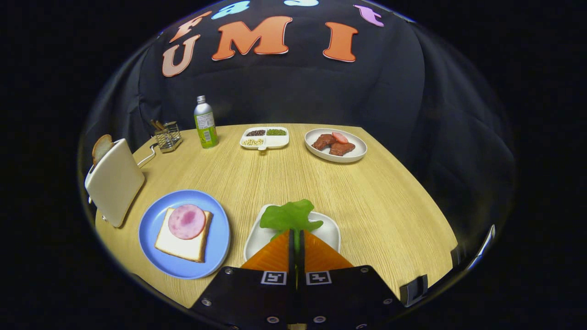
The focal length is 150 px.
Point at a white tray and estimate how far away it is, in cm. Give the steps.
Location: (274, 141)
Edges: (240, 138), (289, 138)
Span in the image = 289 - 240 = 49 px
True span ≈ 16.6 cm
Depth = focal length * true span / span in the image = 150 * 16.6 / 49 = 50.8 cm
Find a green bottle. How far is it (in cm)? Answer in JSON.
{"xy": [202, 112], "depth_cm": 35.8}
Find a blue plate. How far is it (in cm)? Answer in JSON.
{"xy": [198, 197], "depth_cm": 23.7}
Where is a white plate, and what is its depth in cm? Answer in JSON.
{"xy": [310, 136], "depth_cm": 49.8}
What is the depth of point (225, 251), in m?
0.155
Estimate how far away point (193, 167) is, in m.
0.356
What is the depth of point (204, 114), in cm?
36.4
